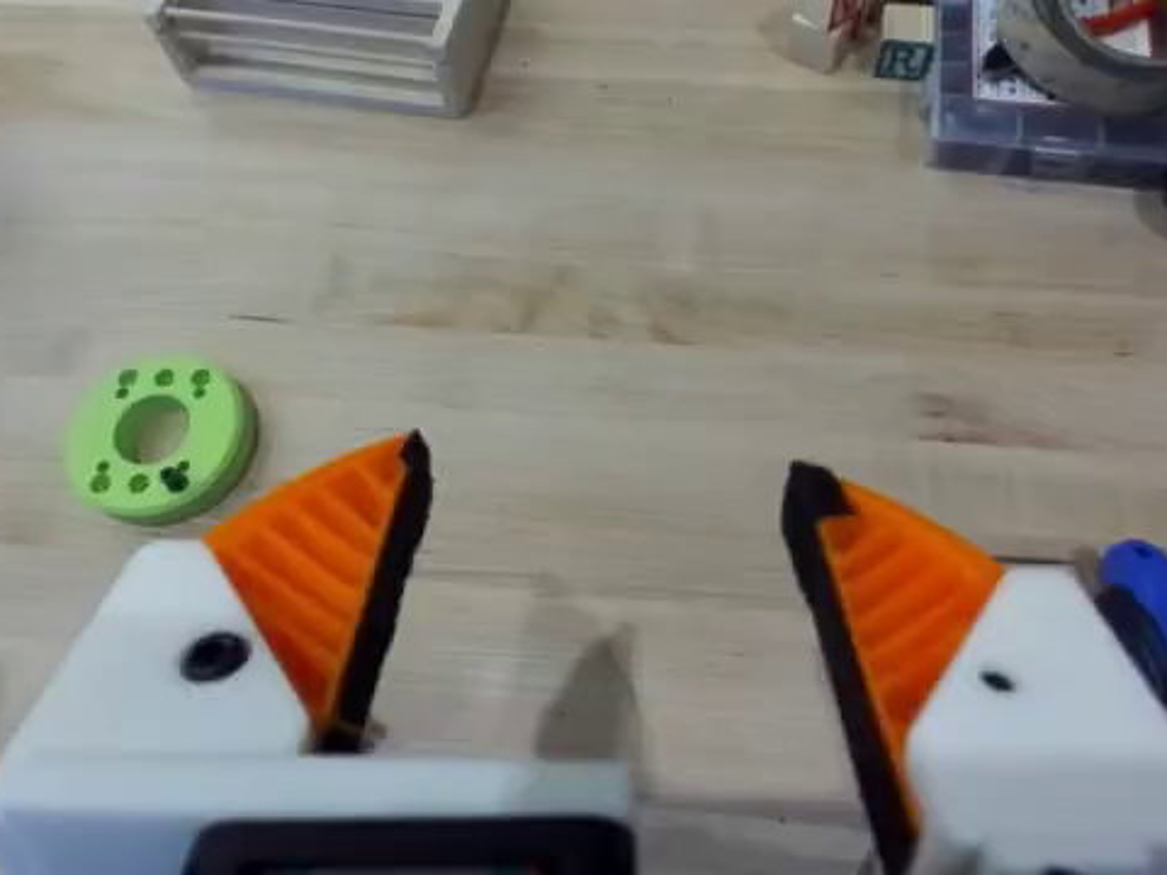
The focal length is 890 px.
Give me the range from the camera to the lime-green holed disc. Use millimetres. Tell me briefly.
The depth of the lime-green holed disc is 428 mm.
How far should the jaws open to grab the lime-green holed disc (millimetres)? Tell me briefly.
The real-world width of the lime-green holed disc is close to 89 mm.
